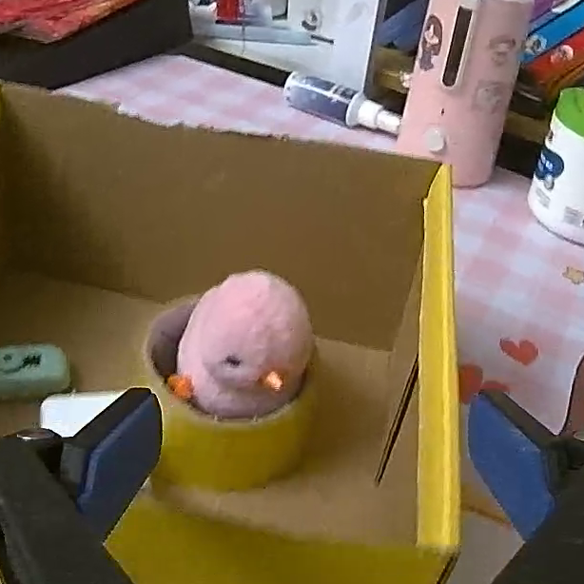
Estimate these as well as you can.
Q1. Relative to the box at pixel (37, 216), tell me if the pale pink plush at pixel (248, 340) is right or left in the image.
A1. Right.

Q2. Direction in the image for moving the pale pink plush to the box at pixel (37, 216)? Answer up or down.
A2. Up.

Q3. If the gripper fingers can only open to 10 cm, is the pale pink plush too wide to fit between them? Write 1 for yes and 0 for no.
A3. 0

